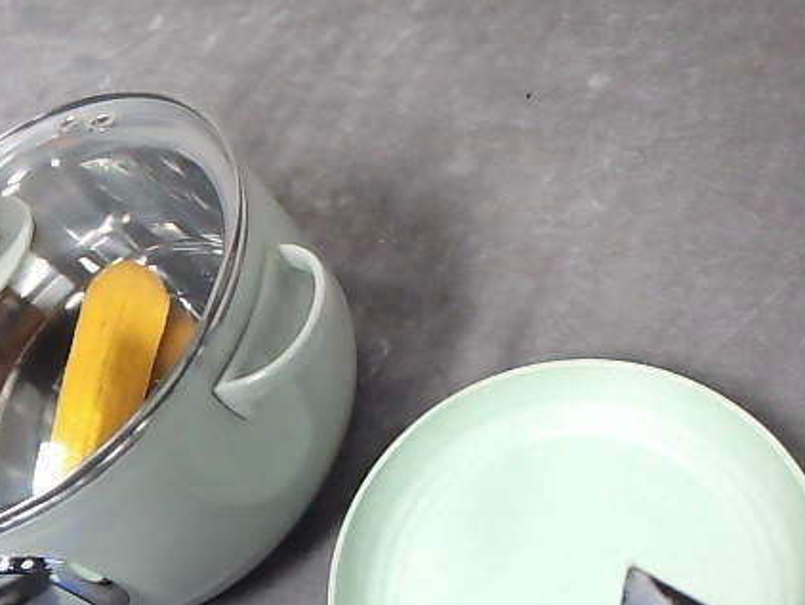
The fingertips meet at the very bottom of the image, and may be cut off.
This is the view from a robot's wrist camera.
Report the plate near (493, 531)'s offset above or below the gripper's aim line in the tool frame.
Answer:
115 mm down
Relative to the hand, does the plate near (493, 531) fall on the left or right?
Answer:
right
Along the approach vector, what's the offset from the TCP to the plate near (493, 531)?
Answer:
230 mm
